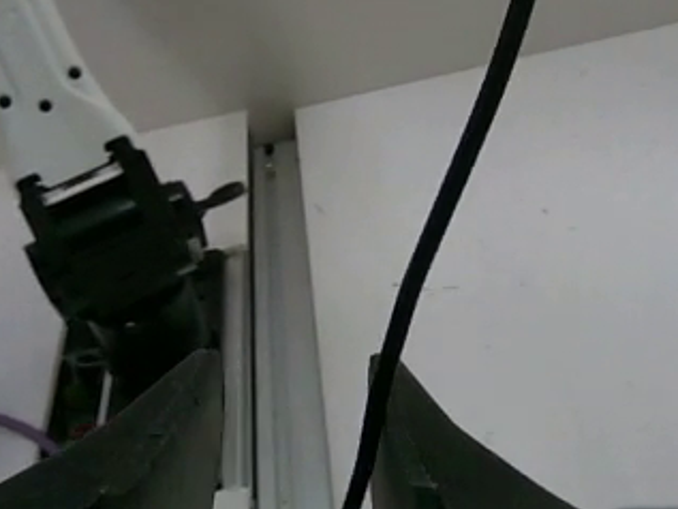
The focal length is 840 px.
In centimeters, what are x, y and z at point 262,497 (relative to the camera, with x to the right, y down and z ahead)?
(-4.0, 12.6, 43.4)

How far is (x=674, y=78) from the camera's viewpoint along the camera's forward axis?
2.141ft

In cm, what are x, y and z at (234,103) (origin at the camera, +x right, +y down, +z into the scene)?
(-9.1, -13.0, 72.4)

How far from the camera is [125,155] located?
0.411 metres

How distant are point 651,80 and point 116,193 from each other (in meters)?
0.442

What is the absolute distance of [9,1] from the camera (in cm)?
39.5

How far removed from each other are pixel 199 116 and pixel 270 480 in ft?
1.255

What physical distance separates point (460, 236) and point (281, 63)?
0.245 metres

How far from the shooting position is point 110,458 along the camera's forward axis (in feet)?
0.305

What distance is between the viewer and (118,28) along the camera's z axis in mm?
671

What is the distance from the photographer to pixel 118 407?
0.494 m

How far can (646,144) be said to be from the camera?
23.44 inches

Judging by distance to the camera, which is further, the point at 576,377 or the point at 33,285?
the point at 33,285

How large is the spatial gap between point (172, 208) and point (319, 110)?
12.84 inches

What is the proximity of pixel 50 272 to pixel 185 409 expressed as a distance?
0.309 metres

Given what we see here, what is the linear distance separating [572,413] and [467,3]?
15.13 inches

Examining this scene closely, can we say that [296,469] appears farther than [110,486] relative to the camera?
Yes

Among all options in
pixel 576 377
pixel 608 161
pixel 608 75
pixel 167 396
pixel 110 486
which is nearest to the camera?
pixel 110 486

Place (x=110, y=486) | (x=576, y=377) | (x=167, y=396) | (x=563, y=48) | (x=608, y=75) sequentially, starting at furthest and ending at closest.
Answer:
(x=563, y=48), (x=608, y=75), (x=576, y=377), (x=167, y=396), (x=110, y=486)

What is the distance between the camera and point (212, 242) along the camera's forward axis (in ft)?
1.964

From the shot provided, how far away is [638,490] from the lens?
390 millimetres

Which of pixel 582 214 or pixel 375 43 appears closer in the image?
pixel 582 214

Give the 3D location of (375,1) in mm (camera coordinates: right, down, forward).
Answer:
(29, -204, 678)
